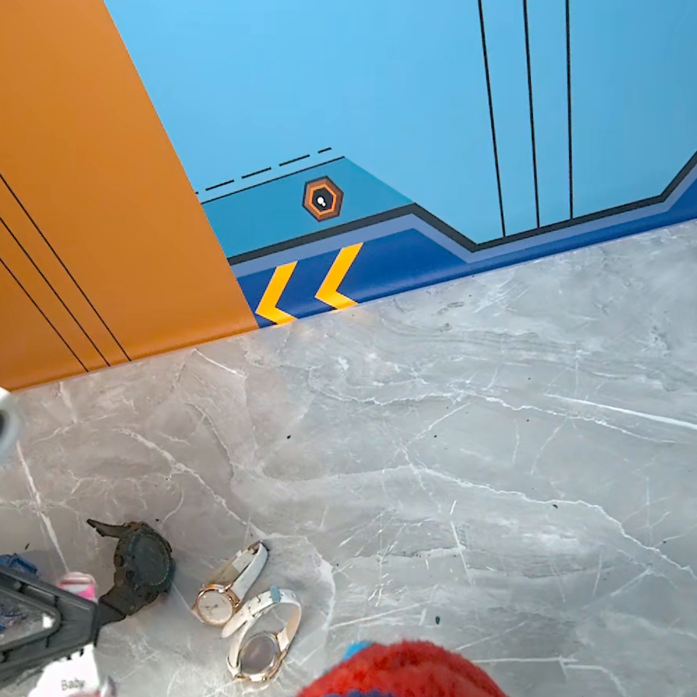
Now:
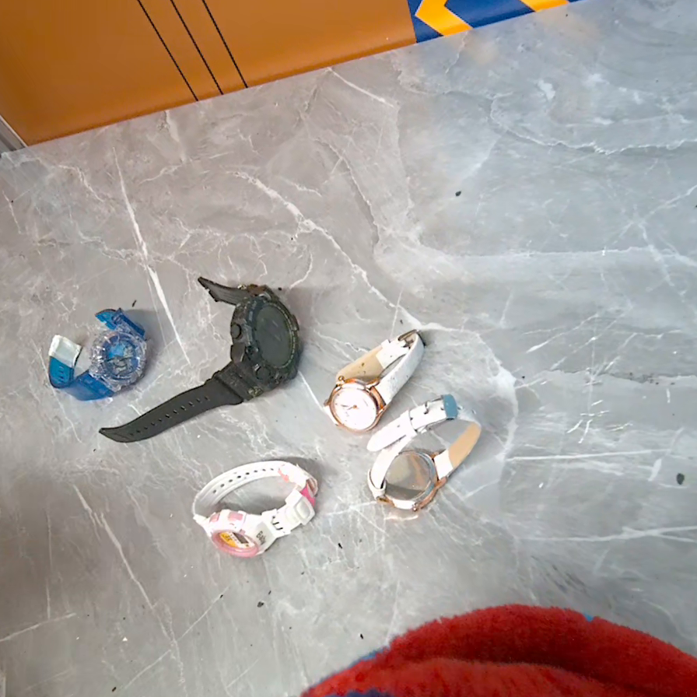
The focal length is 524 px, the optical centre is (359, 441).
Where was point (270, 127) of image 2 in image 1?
[148, 394]
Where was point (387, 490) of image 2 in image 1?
[243, 668]
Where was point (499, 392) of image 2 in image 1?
[322, 578]
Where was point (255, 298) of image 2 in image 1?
[134, 532]
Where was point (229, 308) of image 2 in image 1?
[113, 541]
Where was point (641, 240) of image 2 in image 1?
[405, 461]
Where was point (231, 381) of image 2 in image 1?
[115, 602]
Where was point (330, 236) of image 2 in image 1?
[197, 474]
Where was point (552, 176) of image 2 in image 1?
[349, 421]
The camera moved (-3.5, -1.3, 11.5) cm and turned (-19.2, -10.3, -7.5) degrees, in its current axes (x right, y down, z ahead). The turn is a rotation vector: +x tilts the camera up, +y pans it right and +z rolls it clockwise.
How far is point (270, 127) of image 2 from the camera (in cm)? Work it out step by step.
In image 1: (148, 394)
Lens distortion: small, but non-square pixels can throw off triangulation
Estimated depth: about 49.5 cm
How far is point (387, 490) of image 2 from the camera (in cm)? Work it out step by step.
In image 1: (243, 668)
Lens distortion: small, but non-square pixels can throw off triangulation
Estimated depth: about 26.6 cm
